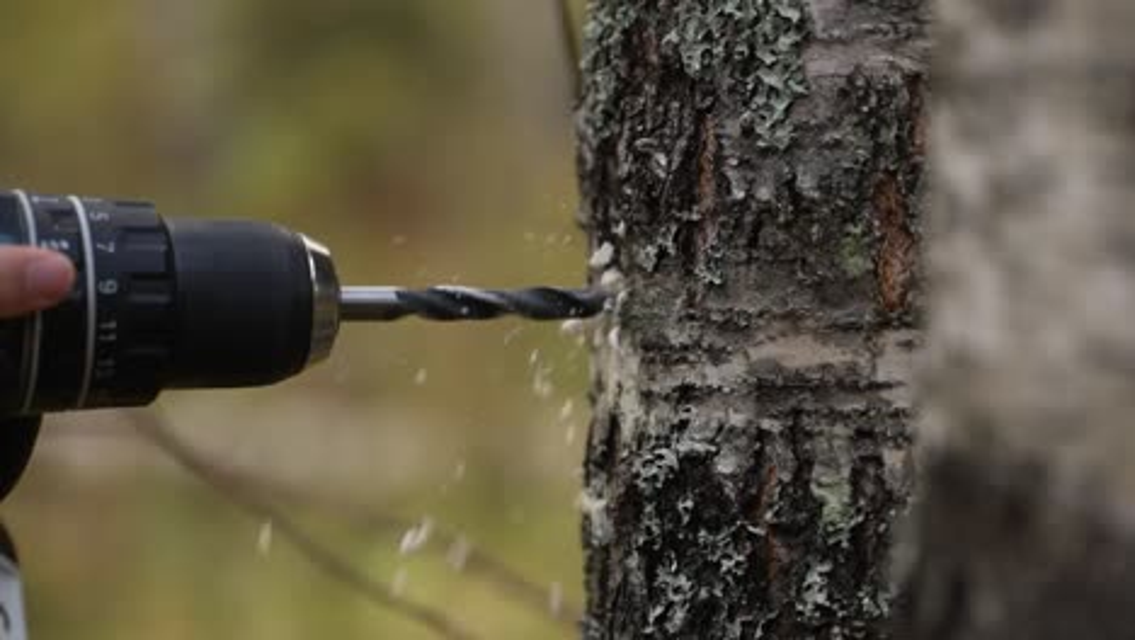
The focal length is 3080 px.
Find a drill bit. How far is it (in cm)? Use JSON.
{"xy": [469, 304], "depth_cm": 81.9}
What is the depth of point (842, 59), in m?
0.762
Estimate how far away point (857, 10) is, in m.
0.762
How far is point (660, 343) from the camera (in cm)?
79.0
